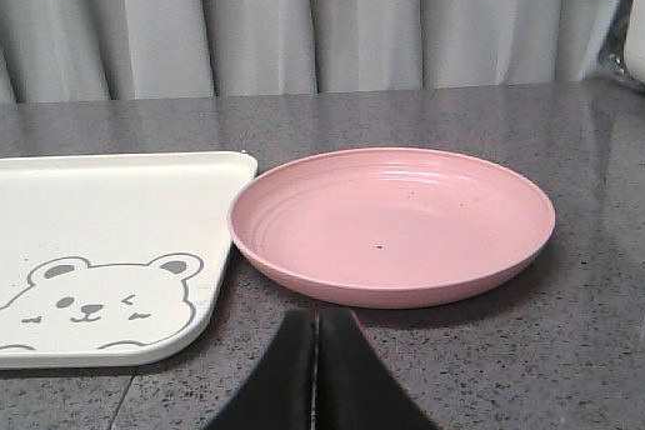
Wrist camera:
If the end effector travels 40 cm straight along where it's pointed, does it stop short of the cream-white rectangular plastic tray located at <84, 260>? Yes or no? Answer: No
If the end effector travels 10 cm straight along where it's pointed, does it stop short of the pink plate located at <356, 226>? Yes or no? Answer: Yes
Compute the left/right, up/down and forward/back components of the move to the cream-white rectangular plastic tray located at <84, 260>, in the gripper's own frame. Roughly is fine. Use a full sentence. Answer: In the end effector's own frame, reaching the cream-white rectangular plastic tray located at <84, 260> takes a move of 14 cm to the left, 10 cm down and 25 cm forward.
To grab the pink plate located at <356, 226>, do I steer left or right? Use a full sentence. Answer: To center on the pink plate located at <356, 226>, the arm must translate right.
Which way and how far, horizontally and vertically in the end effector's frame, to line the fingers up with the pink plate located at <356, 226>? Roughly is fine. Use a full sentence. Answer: The sideways and vertical offset from the gripper's axis to the pink plate located at <356, 226> is 3 cm to the right and 9 cm down.
